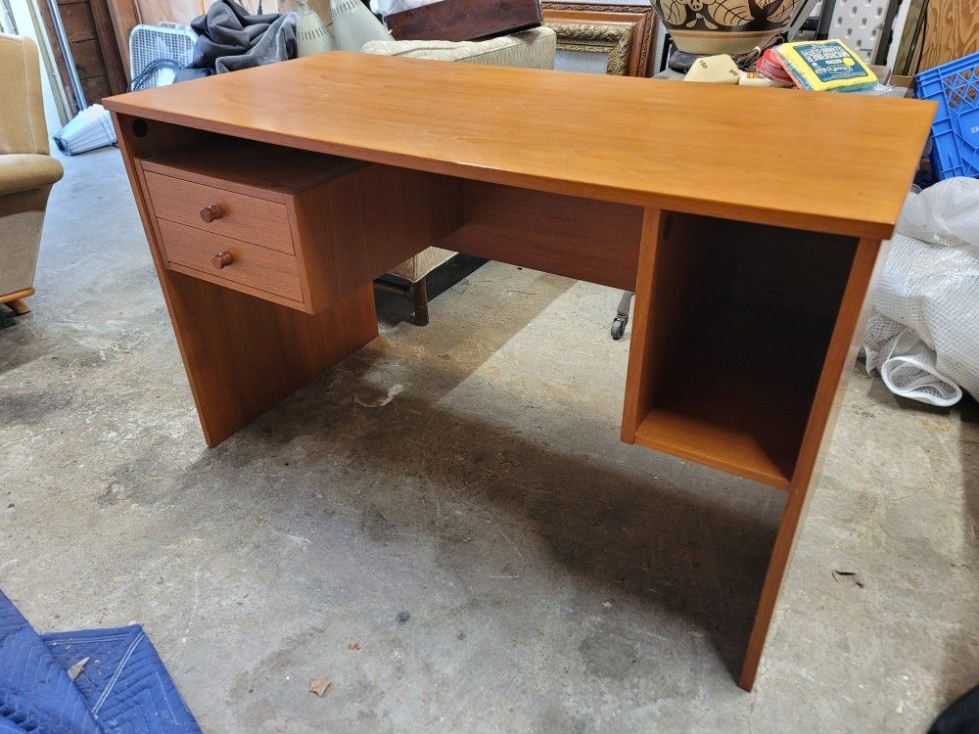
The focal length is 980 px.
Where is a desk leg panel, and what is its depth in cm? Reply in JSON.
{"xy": [816, 438], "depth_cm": 125.7}
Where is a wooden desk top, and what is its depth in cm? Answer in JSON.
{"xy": [581, 134], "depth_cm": 141.0}
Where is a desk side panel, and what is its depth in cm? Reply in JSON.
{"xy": [236, 322], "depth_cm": 199.2}
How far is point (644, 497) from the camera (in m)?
1.86
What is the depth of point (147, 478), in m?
1.92
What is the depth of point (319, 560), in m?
1.73
